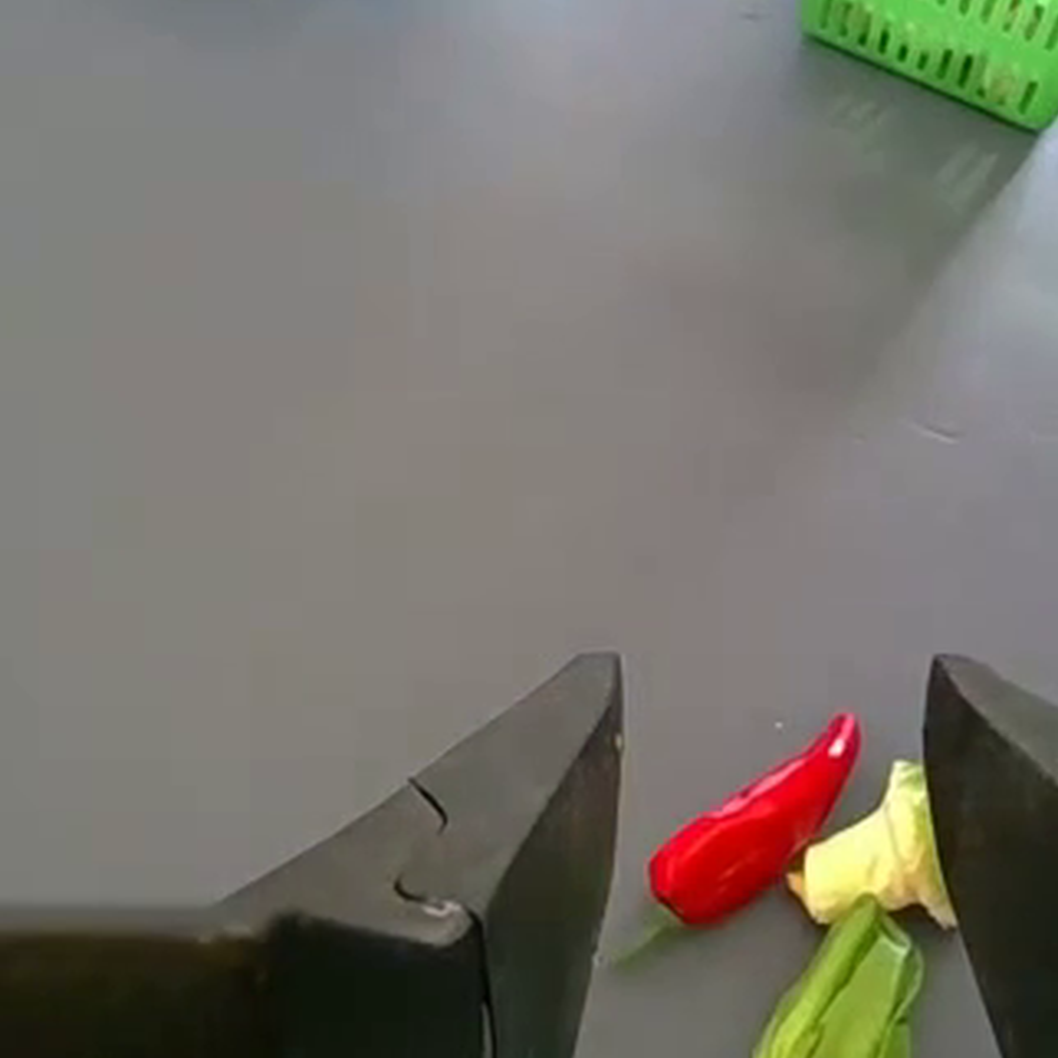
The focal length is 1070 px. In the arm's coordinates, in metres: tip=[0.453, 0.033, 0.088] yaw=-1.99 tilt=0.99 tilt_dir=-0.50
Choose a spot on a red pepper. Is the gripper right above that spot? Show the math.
Red pepper: pixel (754, 829)
Going straight down, the gripper lands at: (671, 952)
Gap right in the image: about 0.012 m
Gap up in the image: about 0.017 m
Image right, in the arm's axes = (cos(yaw), sin(yaw)) = (cos(-1.99), sin(-1.99)) = (-0.407, -0.913)
Image up, in the arm's axes = (-sin(yaw), cos(yaw)) = (0.913, -0.407)
Move = gap right * image right + gap up * image up = 0.012 * (-0.407, -0.913) + 0.017 * (0.913, -0.407) = (0.011, -0.018) m
Target = tip + move = (0.453, 0.033) + (0.011, -0.018) = (0.464, 0.015) m
Length of the move = sqrt(0.011^2 + (-0.018)^2) = 0.021 m
Lined up (within 0.02 m)? 0.021 >= 0.02, so no
